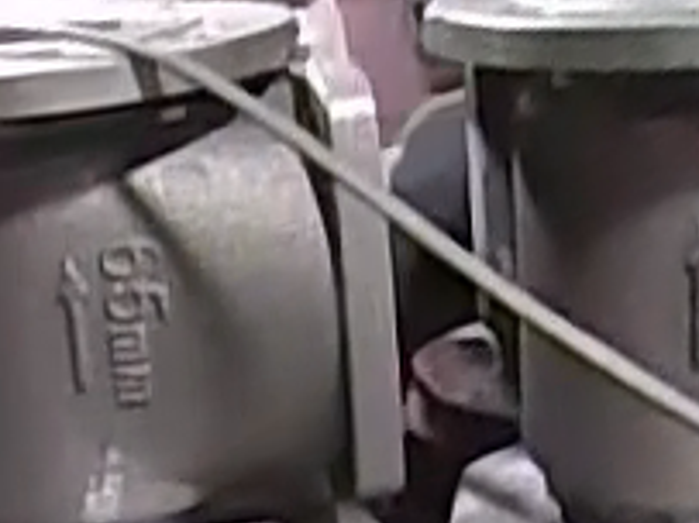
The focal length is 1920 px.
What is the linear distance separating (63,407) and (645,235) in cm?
19.9

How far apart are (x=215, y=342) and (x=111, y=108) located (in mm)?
87

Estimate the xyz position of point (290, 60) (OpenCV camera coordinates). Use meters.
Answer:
(-0.020, -0.067, 0.646)

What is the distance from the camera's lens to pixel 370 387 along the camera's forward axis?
2.171 ft

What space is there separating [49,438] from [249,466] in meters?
0.071

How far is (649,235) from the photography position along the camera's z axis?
60.7 cm

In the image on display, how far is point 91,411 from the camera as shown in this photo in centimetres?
64.2

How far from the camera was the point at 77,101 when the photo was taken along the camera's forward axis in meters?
0.593

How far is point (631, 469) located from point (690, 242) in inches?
3.34

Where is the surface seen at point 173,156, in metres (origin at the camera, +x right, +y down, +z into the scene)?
(-0.057, -0.034, 0.624)

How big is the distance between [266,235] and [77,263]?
0.207 feet

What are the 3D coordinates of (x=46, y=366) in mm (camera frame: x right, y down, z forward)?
(-102, 35, 640)

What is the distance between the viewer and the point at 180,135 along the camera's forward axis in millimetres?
624

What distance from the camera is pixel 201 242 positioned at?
63.6 cm

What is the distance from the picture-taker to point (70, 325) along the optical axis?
633mm

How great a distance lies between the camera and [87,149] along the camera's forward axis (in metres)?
0.623

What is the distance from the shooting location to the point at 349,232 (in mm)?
627
